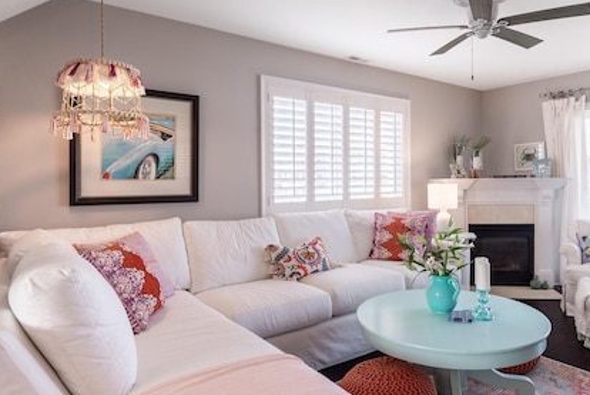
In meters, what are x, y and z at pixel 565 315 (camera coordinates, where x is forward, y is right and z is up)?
(3.55, 2.55, -1.12)

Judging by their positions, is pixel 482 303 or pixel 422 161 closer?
pixel 482 303

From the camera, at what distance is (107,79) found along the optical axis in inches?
87.8

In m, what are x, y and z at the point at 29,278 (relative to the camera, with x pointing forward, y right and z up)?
(1.47, -0.83, -0.26)

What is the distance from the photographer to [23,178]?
291 centimetres

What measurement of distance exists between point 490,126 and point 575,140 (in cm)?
119

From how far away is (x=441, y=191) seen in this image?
431cm

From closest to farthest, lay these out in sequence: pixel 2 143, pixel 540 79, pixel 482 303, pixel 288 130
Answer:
pixel 482 303, pixel 2 143, pixel 288 130, pixel 540 79

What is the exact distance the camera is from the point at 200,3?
302 cm

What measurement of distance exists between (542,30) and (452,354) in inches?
113

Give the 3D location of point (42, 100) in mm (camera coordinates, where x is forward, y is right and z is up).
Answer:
(2930, -1612, 638)

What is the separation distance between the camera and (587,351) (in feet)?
9.22

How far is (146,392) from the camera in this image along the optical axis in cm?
150

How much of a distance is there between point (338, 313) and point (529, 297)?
249 cm

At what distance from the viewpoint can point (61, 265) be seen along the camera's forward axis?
1.50 m

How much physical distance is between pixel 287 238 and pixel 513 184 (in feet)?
9.48

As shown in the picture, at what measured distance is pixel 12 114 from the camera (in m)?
2.85

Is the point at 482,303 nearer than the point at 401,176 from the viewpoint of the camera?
Yes

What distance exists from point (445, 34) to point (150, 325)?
3.08 metres

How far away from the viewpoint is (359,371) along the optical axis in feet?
7.18

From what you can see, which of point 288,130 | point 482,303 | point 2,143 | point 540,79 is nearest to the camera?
point 482,303

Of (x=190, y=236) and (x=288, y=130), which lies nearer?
(x=190, y=236)

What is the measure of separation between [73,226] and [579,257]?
432 centimetres
